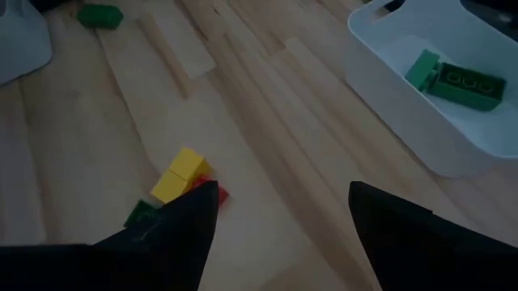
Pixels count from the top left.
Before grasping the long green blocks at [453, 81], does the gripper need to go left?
No
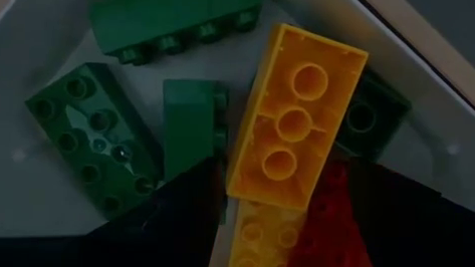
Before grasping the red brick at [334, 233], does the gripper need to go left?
No
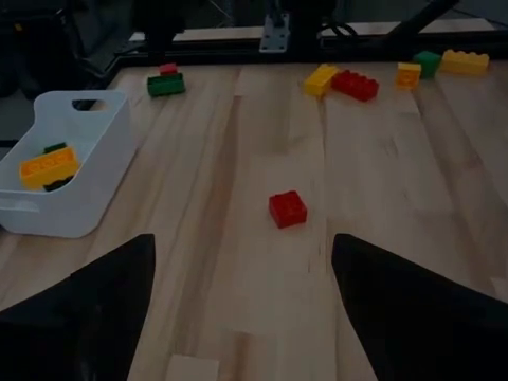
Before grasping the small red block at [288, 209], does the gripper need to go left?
No
